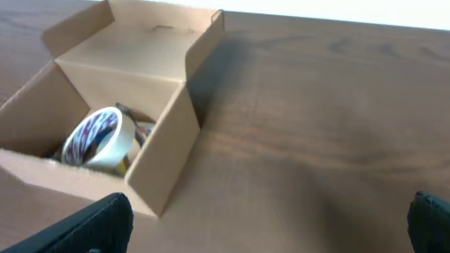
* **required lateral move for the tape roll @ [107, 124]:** left
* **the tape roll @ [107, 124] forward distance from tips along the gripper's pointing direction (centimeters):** 26.5
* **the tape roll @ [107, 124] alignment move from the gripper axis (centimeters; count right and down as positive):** (-21.4, 10.3)
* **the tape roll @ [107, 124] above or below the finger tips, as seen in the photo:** above
